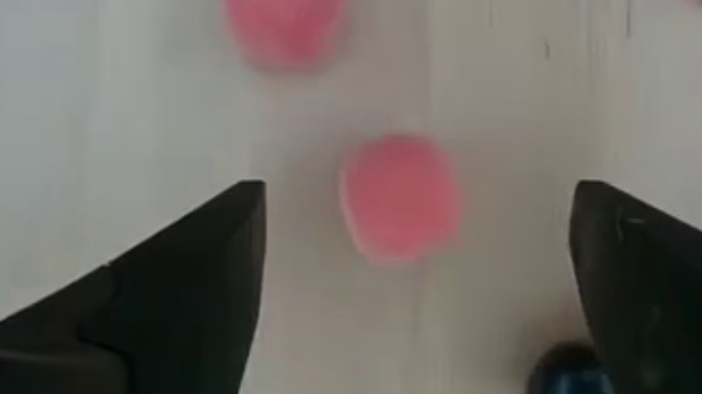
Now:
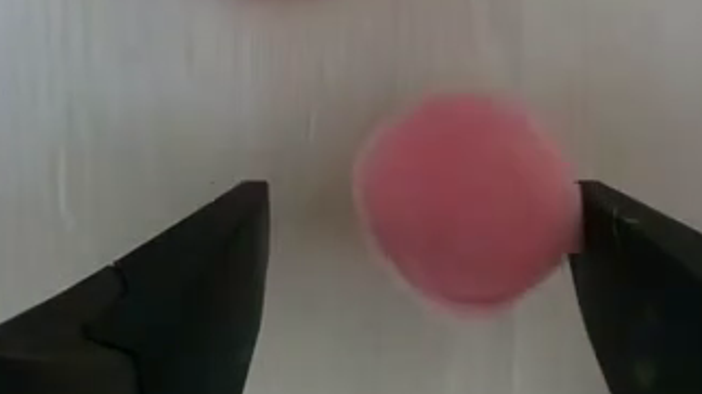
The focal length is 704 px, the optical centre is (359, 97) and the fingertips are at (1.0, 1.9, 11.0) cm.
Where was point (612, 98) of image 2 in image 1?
[485, 134]
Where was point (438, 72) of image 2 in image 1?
[383, 120]
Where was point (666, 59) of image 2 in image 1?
[516, 110]
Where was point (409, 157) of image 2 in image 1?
[365, 167]
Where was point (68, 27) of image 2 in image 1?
[168, 93]
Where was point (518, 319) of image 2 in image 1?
[431, 270]
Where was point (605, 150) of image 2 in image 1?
[483, 165]
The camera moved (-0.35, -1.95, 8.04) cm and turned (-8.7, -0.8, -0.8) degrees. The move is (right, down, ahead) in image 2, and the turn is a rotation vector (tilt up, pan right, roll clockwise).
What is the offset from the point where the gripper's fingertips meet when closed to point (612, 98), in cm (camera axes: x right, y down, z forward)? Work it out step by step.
Match in image 1: (485, 134)
Lens distortion: small
Corrected for the turn = (485, 134) rotated by (8.7, 0.8, 0.8) degrees = (496, 29)
Parallax in x = 496 − 612 = -116 px
Pixels from centre = 496 − 359 = 137 px
Depth = (focal length × move right − pixels from centre × move ahead) ÷ parallax = (704 × (-0.35) − 137 × 8.04) ÷ (-116) = (-246.4 − 1101.48) ÷ (-116) = -1347.88 ÷ (-116) = 11.6 cm
Right of the camera = (x − centre x) × depth ÷ focal length = (612 − 359) × 11.6 ÷ 704 = 4.2 cm
Down from the camera = (y − centre y) × depth ÷ focal length = (98 − 97) × 11.6 ÷ 704 = 0.0 cm
Offset = (right, down, depth) − fingertips = (4.2, 0.0, 11.6) − (1.0, 1.9, 11.0) = (3.2, -1.9, 0.6) cm
Would the fingertips close on that exact spot? maybe
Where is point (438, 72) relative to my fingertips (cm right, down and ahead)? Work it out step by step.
Match in image 1: (383, 120)
Lens distortion: small
Corrected for the turn = (383, 120) rotated by (8.7, 0.8, 0.8) degrees = (393, 13)
Parallax in y = 13 − 72 = -59 px
Pixels from centre = 13 − 97 = -84 px
Depth = (focal length × move down − pixels from centre × move ahead) ÷ parallax = (704 × (-1.95) − (-84) × 8.04) ÷ (-59) = (-1372.8 − (-675.36)) ÷ (-59) = -697.44 ÷ (-59) = 11.8 cm
Right of the camera = (x − centre x) × depth ÷ focal length = (438 − 359) × 11.8 ÷ 704 = 1.3 cm
Down from the camera = (y − centre y) × depth ÷ focal length = (72 − 97) × 11.8 ÷ 704 = -0.4 cm
Offset = (right, down, depth) − fingertips = (1.3, -0.4, 11.8) − (1.0, 1.9, 11.0) = (0.3, -2.3, 0.8) cm
Would the fingertips close on that exact spot? no
